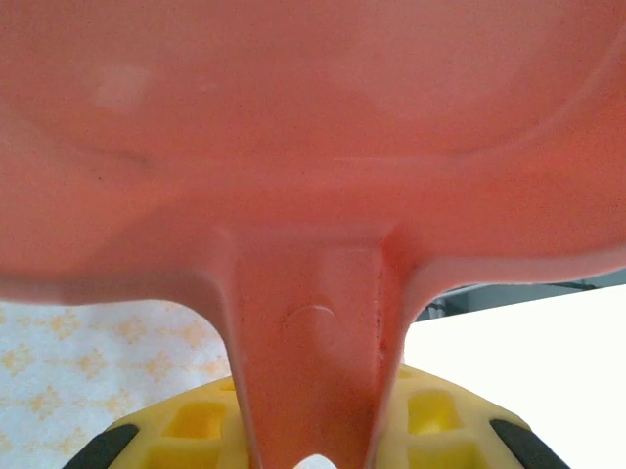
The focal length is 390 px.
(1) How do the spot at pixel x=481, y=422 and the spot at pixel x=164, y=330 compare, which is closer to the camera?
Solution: the spot at pixel x=481, y=422
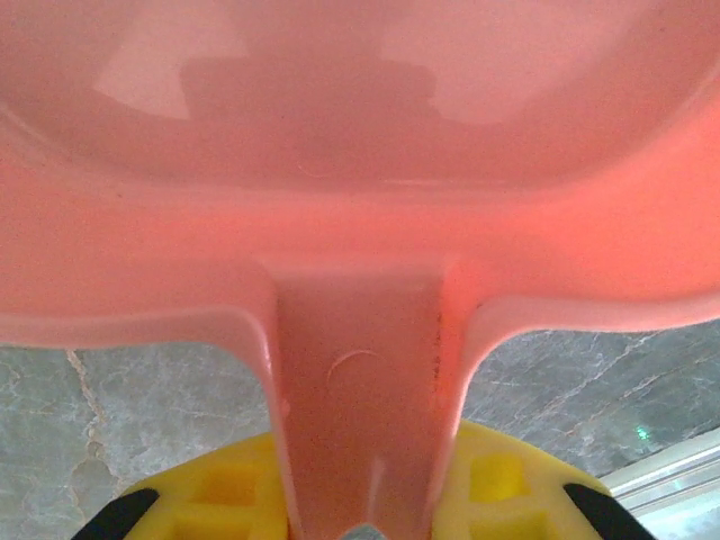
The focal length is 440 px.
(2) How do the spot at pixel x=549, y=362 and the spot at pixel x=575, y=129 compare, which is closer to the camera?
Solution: the spot at pixel x=575, y=129
